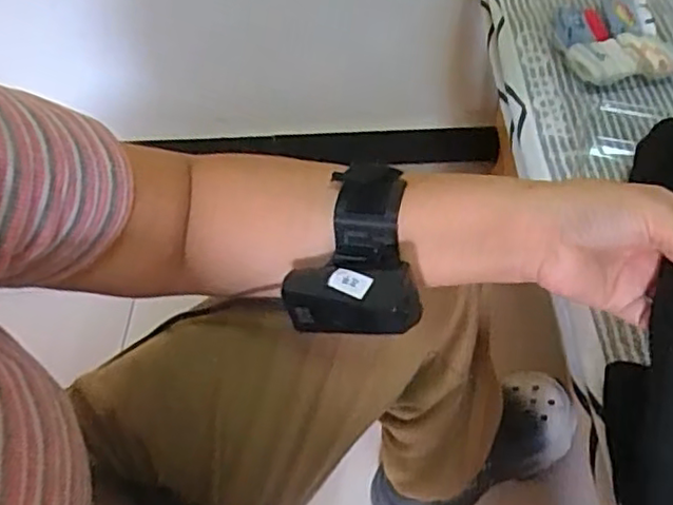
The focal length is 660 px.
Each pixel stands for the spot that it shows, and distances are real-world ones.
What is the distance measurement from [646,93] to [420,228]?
0.37 meters

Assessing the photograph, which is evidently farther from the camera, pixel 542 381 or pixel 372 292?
pixel 542 381

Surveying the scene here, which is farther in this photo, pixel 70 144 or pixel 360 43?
pixel 360 43

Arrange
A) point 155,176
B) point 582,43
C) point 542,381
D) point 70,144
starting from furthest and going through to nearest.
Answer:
1. point 542,381
2. point 582,43
3. point 155,176
4. point 70,144

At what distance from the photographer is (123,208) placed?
1.098 ft

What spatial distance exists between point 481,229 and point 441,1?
2.117 feet

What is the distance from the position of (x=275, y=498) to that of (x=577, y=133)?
0.38 m

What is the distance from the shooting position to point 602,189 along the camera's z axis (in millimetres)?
319

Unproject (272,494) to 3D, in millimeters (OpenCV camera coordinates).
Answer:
(-37, 150, 443)

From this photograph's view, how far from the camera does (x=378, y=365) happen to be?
18.85 inches

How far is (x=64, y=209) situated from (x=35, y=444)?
3.80 inches

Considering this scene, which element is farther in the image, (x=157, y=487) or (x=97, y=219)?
(x=157, y=487)

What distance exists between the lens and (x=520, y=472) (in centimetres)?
80.2

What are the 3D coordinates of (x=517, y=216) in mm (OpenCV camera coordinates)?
(92, -18, 327)

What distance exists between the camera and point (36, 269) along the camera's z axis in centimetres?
33.2

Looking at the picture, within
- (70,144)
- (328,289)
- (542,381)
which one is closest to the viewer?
(70,144)

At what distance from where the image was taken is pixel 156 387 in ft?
1.49

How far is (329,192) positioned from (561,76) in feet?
1.17

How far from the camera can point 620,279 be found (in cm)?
35.4

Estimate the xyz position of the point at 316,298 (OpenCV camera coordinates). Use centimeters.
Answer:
(-0.9, 2.3, 34.4)

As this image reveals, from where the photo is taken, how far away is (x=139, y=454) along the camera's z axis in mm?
446

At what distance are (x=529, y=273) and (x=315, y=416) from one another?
180 mm

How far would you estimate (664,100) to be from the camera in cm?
57.8
